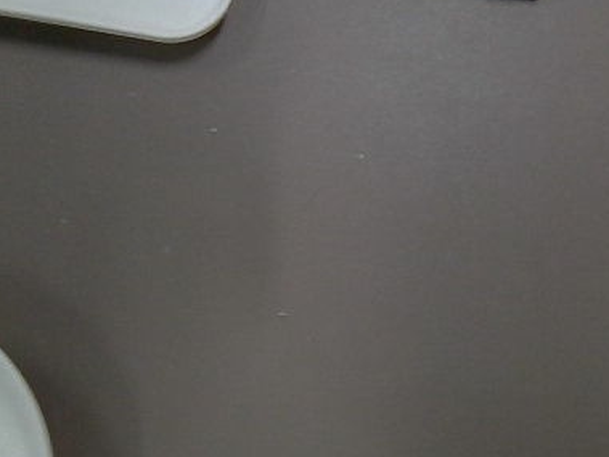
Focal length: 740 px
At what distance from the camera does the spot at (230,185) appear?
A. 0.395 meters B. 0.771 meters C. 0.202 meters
A.
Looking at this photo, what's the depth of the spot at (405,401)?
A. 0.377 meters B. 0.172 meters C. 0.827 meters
A.
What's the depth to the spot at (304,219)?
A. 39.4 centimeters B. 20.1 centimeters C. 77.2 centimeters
A.
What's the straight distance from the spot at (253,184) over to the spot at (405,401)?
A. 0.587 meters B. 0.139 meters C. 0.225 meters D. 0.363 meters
B.
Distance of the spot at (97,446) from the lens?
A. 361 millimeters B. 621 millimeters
A.
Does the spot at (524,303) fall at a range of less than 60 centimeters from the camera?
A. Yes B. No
A.
